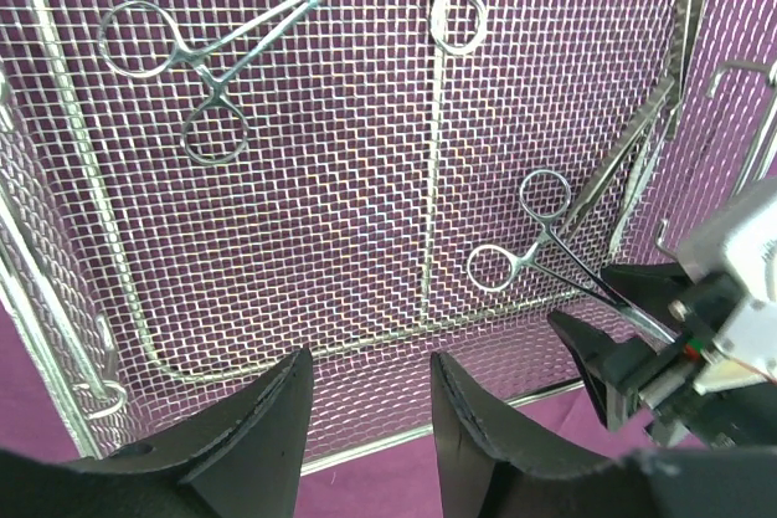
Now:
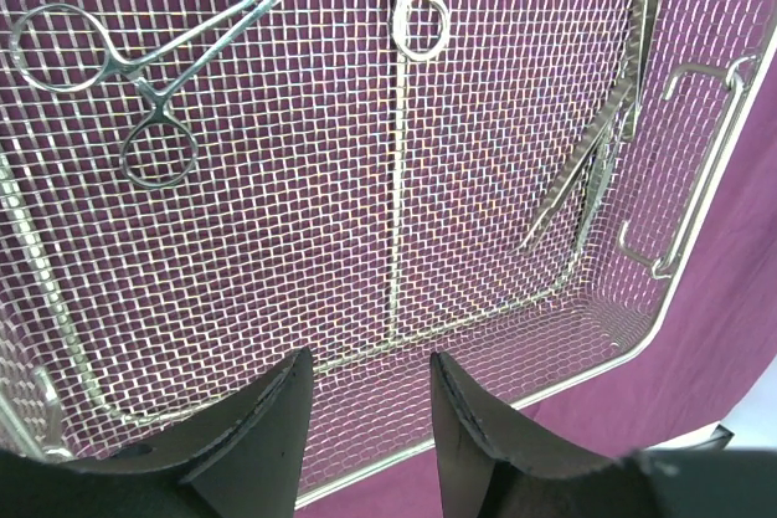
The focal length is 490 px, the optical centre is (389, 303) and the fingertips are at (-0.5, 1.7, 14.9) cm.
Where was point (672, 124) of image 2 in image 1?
[716, 121]
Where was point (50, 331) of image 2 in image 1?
[114, 288]
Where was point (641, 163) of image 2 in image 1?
[683, 160]
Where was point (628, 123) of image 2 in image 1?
[672, 121]
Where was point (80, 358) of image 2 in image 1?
[138, 315]
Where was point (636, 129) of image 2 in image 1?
[679, 127]
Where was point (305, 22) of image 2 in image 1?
[350, 18]
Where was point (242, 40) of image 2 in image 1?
[292, 33]
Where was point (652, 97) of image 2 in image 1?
[696, 95]
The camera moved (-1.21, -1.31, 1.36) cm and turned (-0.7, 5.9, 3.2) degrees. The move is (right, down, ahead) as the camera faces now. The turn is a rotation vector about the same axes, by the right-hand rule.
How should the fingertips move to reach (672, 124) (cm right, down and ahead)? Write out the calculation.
Same point in image 1: (716, 121)
Lens distortion: small
Without the rotation = (716, 121) rotated by (0.7, -5.9, -3.2) degrees = (639, 109)
Disparity in x = 639 - 672 = -33 px
Pixels from centre = 639 - 389 = 250 px
Depth = (focal length · move right - pixels from centre · move ahead) / disparity = (490 · (-1.21) - 250 · 1.36) / (-33) = (-592.9 - 340) / (-33) = -932.9 / (-33) = 28.3 cm
Right of the camera ≈ 16.6 cm
Down from the camera ≈ -10.5 cm
Offset = (right, down, depth) - fingertips = (16.6, -10.5, 28.3) - (-0.5, 1.7, 14.9) = (17.1, -12.2, 13.4) cm
Is that point where the fingertips would close? no
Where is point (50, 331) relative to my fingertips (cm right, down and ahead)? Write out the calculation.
Same point in image 1: (114, 288)
Lens distortion: small
Without the rotation = (114, 288) rotated by (0.7, -5.9, -3.2) degrees = (43, 299)
Disparity in y = 299 - 331 = -32 px
Pixels from centre = 299 - 303 = -4 px
Depth = (focal length · move down - pixels from centre · move ahead) / disparity = (490 · (-1.31) - (-4) · 1.36) / (-32) = (-641.9 - (-5.44)) / (-32) = -636.46 / (-32) = 19.9 cm
Right of the camera ≈ -14.0 cm
Down from the camera ≈ 1.1 cm
Offset = (right, down, depth) - fingertips = (-14.0, 1.1, 19.9) - (-0.5, 1.7, 14.9) = (-13.5, -0.6, 5.0) cm
Is that point where the fingertips would close? no
